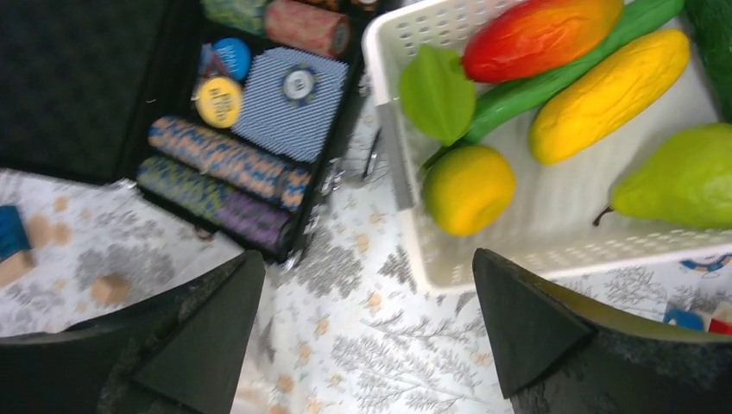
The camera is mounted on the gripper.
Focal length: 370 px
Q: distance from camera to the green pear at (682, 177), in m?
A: Depth: 0.247 metres.
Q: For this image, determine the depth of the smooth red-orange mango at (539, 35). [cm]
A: Close to 26.0 centimetres.
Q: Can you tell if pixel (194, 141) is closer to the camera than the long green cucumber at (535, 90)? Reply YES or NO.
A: NO
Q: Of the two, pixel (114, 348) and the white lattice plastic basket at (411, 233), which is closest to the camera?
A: Pixel (114, 348) is closer.
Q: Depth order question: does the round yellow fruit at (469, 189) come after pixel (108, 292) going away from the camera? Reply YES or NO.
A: NO
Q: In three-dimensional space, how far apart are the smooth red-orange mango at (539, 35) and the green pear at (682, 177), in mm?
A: 136 millimetres
